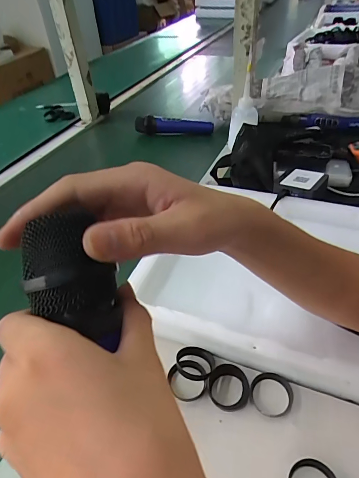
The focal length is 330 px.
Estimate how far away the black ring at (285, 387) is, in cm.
35.3
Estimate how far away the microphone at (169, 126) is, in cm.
87.1
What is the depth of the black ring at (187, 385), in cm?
37.4
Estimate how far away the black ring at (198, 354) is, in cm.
38.0
